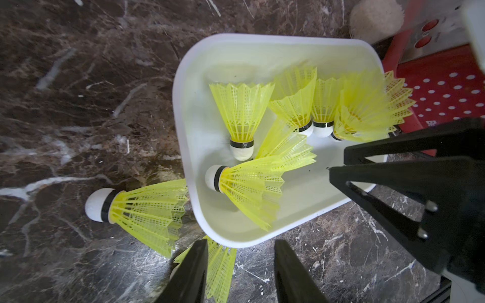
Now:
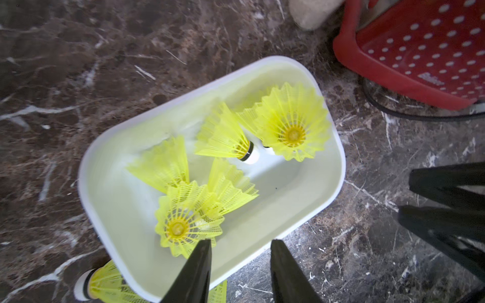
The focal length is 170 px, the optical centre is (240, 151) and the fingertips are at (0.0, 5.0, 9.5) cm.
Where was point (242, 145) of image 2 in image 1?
[304, 117]
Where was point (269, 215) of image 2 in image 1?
[291, 198]
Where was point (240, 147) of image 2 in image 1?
[301, 118]
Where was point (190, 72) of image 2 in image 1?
[255, 28]
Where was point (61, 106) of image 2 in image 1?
out of view
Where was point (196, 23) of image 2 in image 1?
out of view
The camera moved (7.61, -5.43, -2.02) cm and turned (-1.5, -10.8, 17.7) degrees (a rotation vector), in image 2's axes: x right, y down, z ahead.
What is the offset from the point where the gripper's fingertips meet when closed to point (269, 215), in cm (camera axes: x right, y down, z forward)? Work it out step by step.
Same point in image 1: (291, 198)
Lens distortion: small
Without the rotation = (291, 198) rotated by (1.5, 10.8, -17.7) degrees = (340, 173)
Shift in x = 340 - 269 = 71 px
Pixels from centre = 340 - 240 = 100 px
Depth = (focal length × move right - pixels from centre × move ahead) / shift = (170 × 7.61 - 100 × (-2.02)) / 71 = (1293.7 - (-202)) / 71 = 1495.7 / 71 = 21.1 cm
Right of the camera ≈ 3.6 cm
Down from the camera ≈ 7.5 cm
Offset = (right, down, depth) - fingertips = (3.6, 7.5, 21.1) - (0.0, 5.0, 9.5) = (3.6, 2.5, 11.6) cm
Would the fingertips close on that exact spot? no
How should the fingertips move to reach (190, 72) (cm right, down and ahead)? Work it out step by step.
Same point in image 1: (255, 28)
Lens distortion: small
Without the rotation = (255, 28) rotated by (1.5, 10.8, -17.7) degrees = (247, 16)
Shift in x = 247 - 190 = 57 px
Pixels from centre = 247 - 240 = 7 px
Depth = (focal length × move right - pixels from centre × move ahead) / shift = (170 × 7.61 - 7 × (-2.02)) / 57 = (1293.7 - (-14.14)) / 57 = 1307.84 / 57 = 22.9 cm
Right of the camera ≈ -6.7 cm
Down from the camera ≈ -10.0 cm
Offset = (right, down, depth) - fingertips = (-6.7, -10.0, 22.9) - (0.0, 5.0, 9.5) = (-6.7, -15.0, 13.4) cm
Would the fingertips close on that exact spot? no
